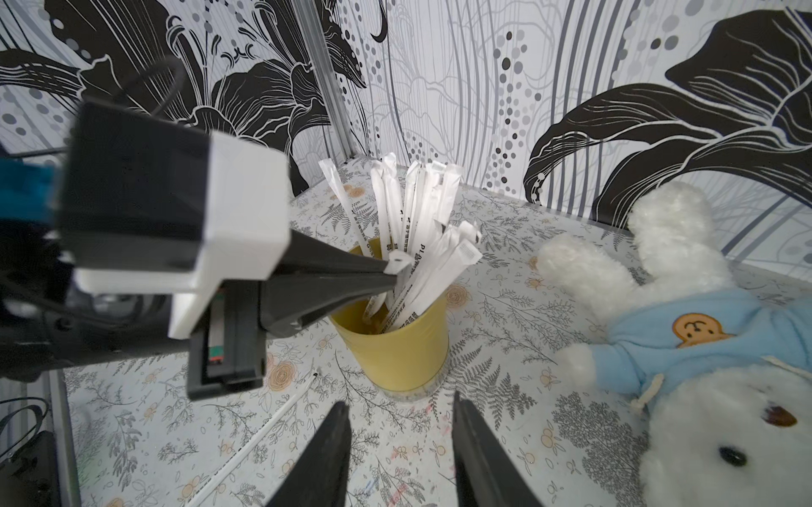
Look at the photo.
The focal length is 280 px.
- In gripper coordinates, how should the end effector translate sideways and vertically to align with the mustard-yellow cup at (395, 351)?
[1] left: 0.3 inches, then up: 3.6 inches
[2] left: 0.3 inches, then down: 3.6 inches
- 2
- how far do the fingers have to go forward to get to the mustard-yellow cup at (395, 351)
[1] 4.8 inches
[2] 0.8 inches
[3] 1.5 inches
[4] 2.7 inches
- 1
